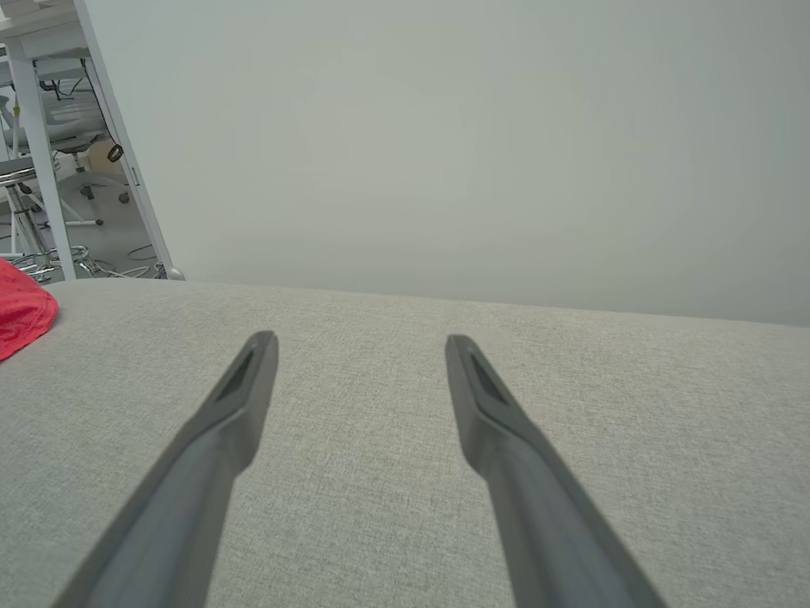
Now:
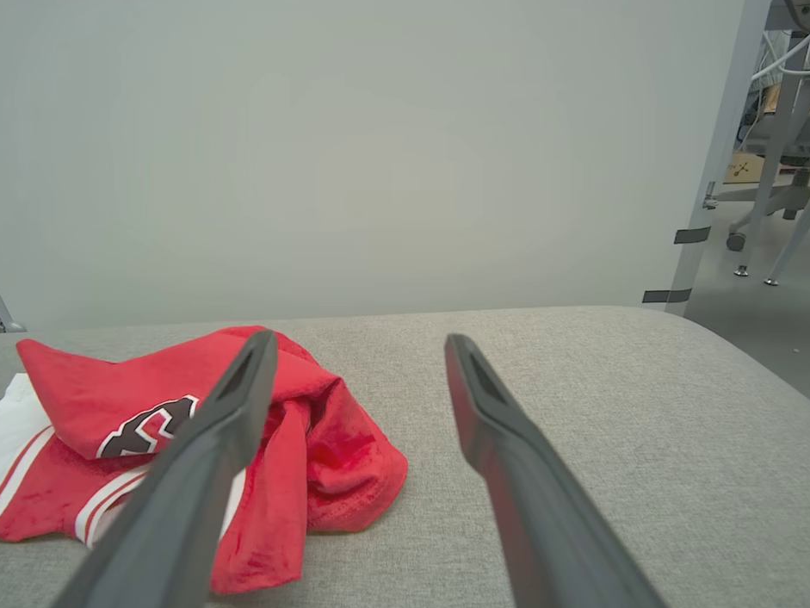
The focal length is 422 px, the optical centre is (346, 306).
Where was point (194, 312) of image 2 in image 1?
[339, 277]
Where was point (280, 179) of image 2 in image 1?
[456, 140]
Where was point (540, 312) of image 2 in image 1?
[802, 334]
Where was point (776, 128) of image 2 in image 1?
out of view
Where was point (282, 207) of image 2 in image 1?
[453, 172]
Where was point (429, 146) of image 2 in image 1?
[657, 106]
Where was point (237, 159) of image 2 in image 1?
[410, 115]
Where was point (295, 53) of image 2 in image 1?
out of view
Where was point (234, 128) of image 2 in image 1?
[413, 80]
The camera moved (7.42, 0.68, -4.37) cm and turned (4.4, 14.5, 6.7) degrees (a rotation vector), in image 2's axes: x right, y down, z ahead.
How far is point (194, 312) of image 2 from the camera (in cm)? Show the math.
Same point in image 1: (339, 277)
Lens distortion: small
With the camera's turn undone = (339, 277) rotated by (-4.4, -14.5, -6.7) degrees = (228, 317)
Parallax in x = 228 - 194 = 34 px
Pixels from centre = 228 - 346 = -118 px
Depth = (focal length × move right - pixels from centre × move ahead) / parallax = (422 × 7.42 - (-118) × (-4.37)) / 34 = (3131.24 - 515.66) / 34 = 2615.58 / 34 = 76.9 cm
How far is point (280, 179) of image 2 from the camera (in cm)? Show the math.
Same point in image 1: (456, 140)
Lens distortion: small
With the camera's turn undone = (456, 140) rotated by (-4.4, -14.5, -6.7) degrees = (329, 175)
Parallax in x = 329 - 280 = 49 px
Pixels from centre = 329 - 346 = -17 px
Depth = (focal length × move right - pixels from centre × move ahead) / parallax = (422 × 7.42 - (-17) × (-4.37)) / 49 = (3131.24 - 74.29) / 49 = 3056.95 / 49 = 62.4 cm
